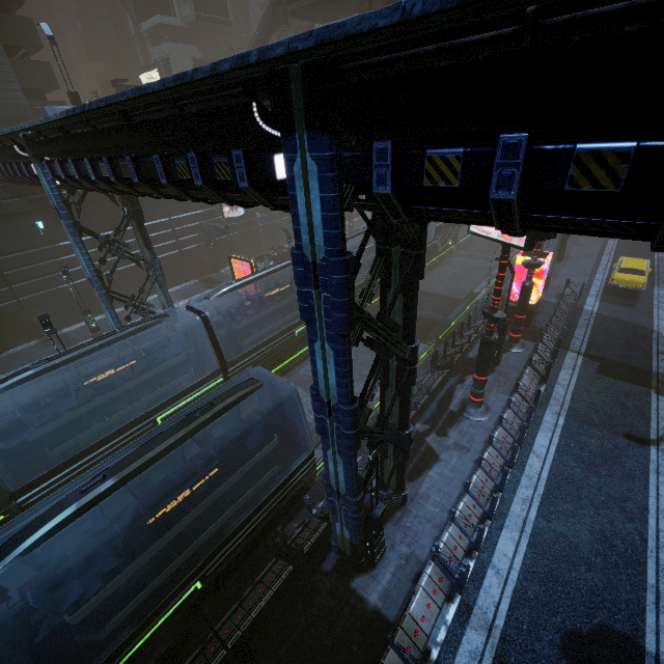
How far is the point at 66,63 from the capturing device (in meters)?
75.9

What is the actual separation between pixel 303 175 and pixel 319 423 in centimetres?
502

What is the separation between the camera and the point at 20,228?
21.9 metres

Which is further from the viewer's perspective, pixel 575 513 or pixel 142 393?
pixel 142 393

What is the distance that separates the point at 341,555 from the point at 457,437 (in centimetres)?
667

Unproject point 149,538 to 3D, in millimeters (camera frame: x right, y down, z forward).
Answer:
(-4405, 5007, 8031)

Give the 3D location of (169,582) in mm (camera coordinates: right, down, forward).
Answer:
(-4337, 6692, 8867)

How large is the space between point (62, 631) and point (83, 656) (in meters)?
0.96

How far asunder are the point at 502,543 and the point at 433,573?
2.76 meters

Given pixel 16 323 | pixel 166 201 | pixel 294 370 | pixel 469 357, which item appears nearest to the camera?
pixel 469 357

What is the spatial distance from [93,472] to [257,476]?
653cm

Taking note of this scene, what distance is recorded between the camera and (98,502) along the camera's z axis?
7113 millimetres

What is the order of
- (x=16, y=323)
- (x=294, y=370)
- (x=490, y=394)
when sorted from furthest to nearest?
(x=16, y=323) → (x=294, y=370) → (x=490, y=394)

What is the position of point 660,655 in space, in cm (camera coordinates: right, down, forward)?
(790, 777, 798)

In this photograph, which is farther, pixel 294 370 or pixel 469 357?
pixel 294 370

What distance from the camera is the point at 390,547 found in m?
10.5

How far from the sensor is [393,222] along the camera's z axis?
22.8ft

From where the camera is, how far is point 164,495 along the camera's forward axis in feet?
30.0

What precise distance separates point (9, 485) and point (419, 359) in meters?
18.6

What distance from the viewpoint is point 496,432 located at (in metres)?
13.1

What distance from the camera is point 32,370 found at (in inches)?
437

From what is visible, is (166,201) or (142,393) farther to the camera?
(166,201)

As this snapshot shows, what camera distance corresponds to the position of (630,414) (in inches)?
562
